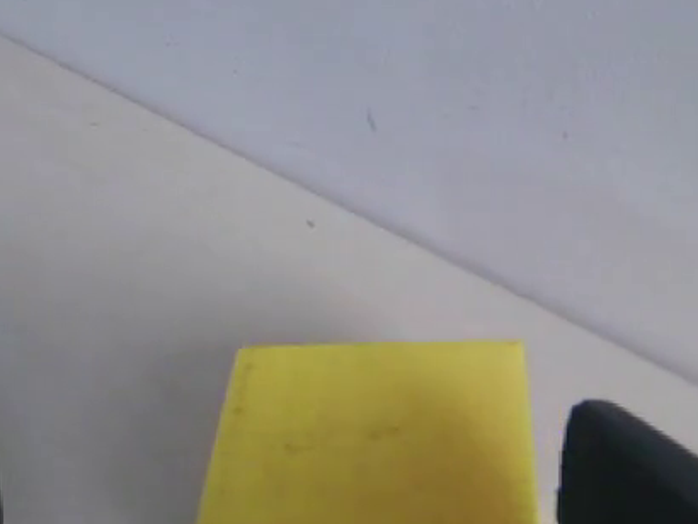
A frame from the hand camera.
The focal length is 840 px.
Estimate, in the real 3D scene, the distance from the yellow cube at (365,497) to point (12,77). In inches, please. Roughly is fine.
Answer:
14 inches.
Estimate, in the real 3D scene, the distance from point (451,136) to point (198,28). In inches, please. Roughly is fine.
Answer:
5 inches.
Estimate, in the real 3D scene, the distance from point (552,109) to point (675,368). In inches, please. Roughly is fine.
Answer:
3 inches.
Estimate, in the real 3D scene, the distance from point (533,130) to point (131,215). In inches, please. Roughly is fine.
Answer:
7 inches.
